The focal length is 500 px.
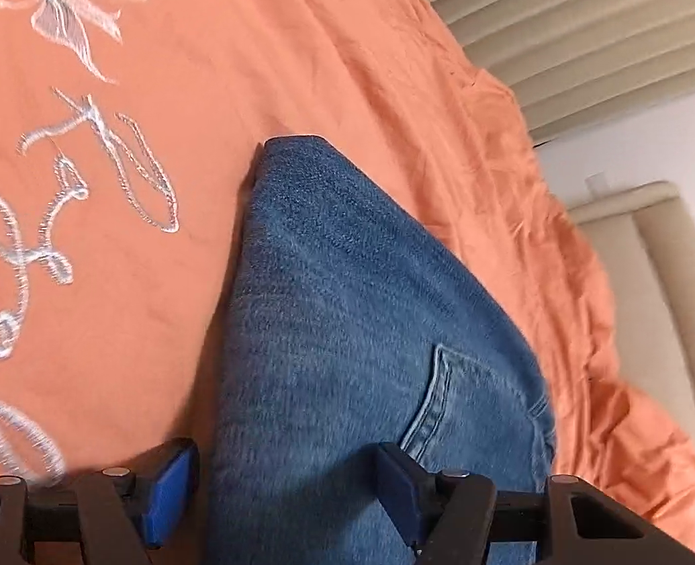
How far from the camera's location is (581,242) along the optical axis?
3.317ft

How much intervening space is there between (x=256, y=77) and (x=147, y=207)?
4.06 inches

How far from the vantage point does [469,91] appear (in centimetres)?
90.4

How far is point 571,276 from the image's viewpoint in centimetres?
92.6

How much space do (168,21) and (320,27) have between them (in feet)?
0.480

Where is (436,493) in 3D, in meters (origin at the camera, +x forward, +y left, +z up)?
(0.097, -0.020, -0.043)

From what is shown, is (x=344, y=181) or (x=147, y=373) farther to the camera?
(x=344, y=181)

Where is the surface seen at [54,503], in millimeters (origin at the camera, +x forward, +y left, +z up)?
(73, 53, -40)

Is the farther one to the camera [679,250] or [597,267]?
[679,250]

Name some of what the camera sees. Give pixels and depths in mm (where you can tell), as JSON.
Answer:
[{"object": "beige padded headboard", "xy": [685, 300], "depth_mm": 1425}, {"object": "folded blue jeans", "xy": [350, 314]}]

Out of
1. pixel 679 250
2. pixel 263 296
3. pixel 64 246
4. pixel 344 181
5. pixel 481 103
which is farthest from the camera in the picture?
pixel 679 250

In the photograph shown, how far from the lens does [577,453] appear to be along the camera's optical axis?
612mm

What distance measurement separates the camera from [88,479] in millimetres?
83

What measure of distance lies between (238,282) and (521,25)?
1.840 m

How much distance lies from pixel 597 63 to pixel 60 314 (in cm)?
212.8

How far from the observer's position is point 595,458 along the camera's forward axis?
733 mm

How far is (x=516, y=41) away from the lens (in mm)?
1640

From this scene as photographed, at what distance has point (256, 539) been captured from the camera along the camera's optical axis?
110 millimetres
